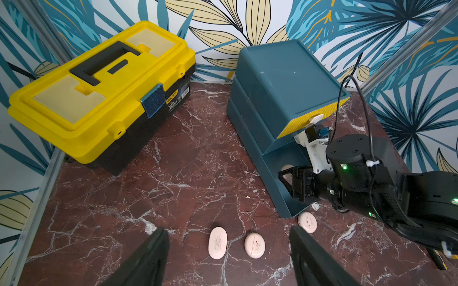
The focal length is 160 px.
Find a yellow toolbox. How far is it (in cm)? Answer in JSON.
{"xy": [115, 92], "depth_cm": 31.1}
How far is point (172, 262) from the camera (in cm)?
35.1
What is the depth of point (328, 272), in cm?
6.2
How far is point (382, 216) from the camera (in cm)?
22.5
